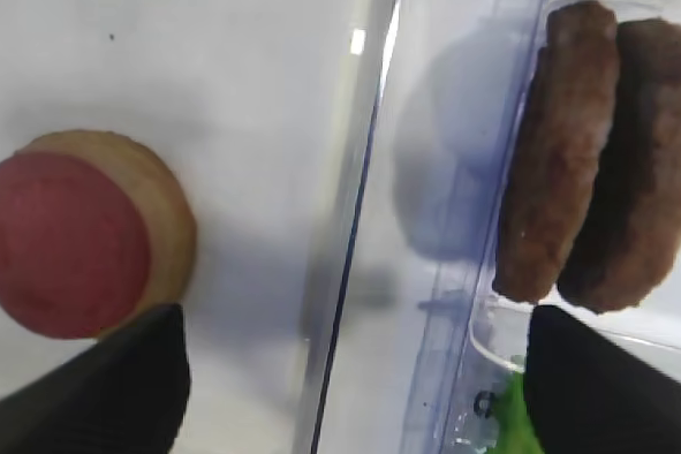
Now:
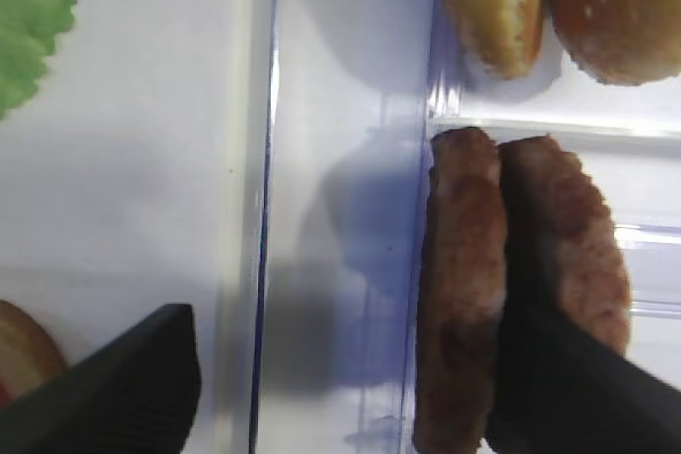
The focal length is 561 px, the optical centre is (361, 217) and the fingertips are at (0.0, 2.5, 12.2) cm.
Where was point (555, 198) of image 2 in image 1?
[662, 55]
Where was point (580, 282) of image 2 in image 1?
[674, 118]
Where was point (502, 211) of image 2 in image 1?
[617, 57]
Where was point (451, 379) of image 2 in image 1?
[550, 198]
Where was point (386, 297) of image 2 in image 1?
[474, 179]
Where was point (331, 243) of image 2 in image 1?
[429, 123]
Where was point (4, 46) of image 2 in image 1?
out of view
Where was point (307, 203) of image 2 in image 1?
[412, 85]
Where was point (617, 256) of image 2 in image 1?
out of view
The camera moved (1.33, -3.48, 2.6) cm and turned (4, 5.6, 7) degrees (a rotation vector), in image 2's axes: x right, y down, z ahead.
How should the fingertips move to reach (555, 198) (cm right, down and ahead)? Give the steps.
Same point in image 1: (662, 55)
Lens distortion: small
With the camera's turn undone = (662, 55) rotated by (-4, -5.6, -7) degrees = (572, 73)
Shift in y = 73 − 198 = -125 px
Pixels from centre = 73 − 217 = -144 px
Depth = (focal length × move down − pixels from centre × move ahead) / shift = (561 × (-3.48) − (-144) × 2.6) / (-125) = (-1952.28 − (-374.4)) / (-125) = -1577.88 / (-125) = 12.6 cm
Right of the camera = (x − centre x) × depth / focal length = (555 − 361) × 12.6 / 561 = 4.4 cm
Down from the camera = (y − centre y) × depth / focal length = (198 − 217) × 12.6 / 561 = -0.4 cm
Offset = (right, down, depth) − fingertips = (4.4, -0.4, 12.6) − (0.0, 2.5, 12.2) = (4.4, -2.9, 0.4) cm
Between the fingers? no
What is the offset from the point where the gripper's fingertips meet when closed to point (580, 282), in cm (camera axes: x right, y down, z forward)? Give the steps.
Same point in image 1: (674, 118)
Lens distortion: small
With the camera's turn undone = (674, 118) rotated by (-4, -5.6, -7) degrees = (592, 130)
Shift in y = 130 − 282 = -152 px
Pixels from centre = 130 − 217 = -87 px
Depth = (focal length × move down − pixels from centre × move ahead) / shift = (561 × (-3.48) − (-87) × 2.6) / (-152) = (-1952.28 − (-226.2)) / (-152) = -1726.08 / (-152) = 11.4 cm
Right of the camera = (x − centre x) × depth / focal length = (580 − 361) × 11.4 / 561 = 4.5 cm
Down from the camera = (y − centre y) × depth / focal length = (282 − 217) × 11.4 / 561 = 1.3 cm
Offset = (right, down, depth) − fingertips = (4.5, 1.3, 11.4) − (0.0, 2.5, 12.2) = (4.5, -1.2, -0.8) cm
Between the fingers? maybe
